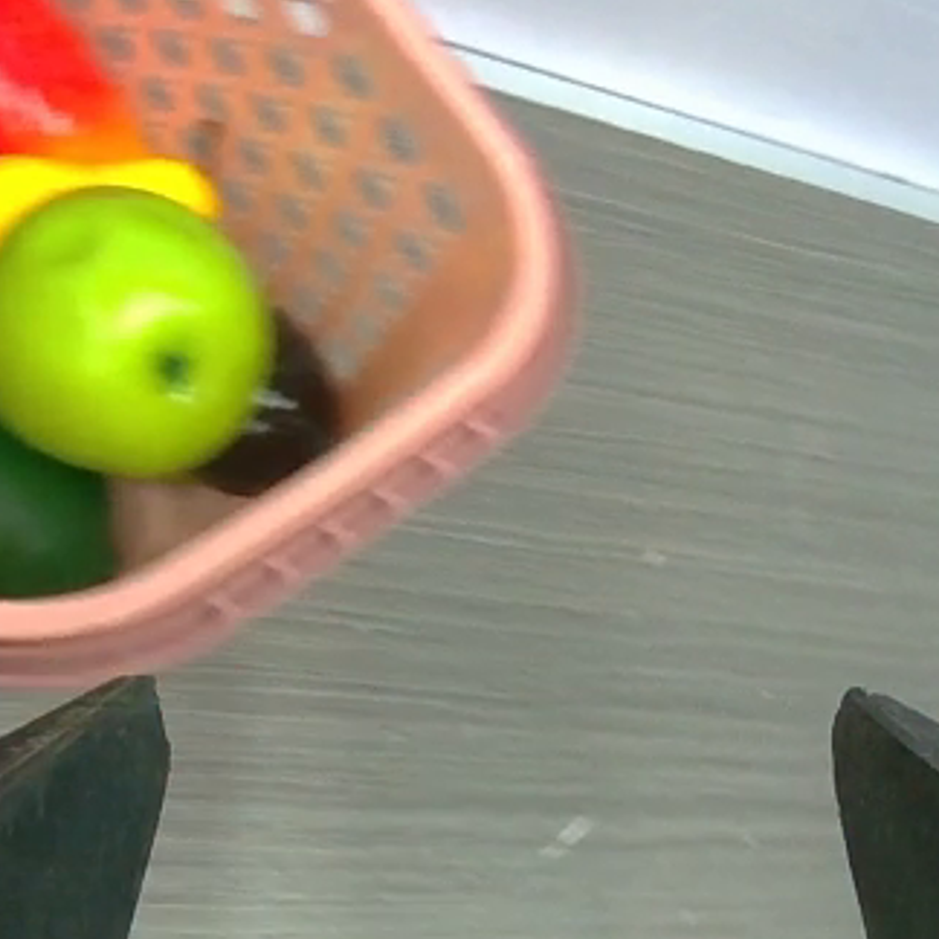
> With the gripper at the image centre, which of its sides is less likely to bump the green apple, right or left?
right
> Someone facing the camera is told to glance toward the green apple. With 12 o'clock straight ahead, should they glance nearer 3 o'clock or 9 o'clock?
3 o'clock
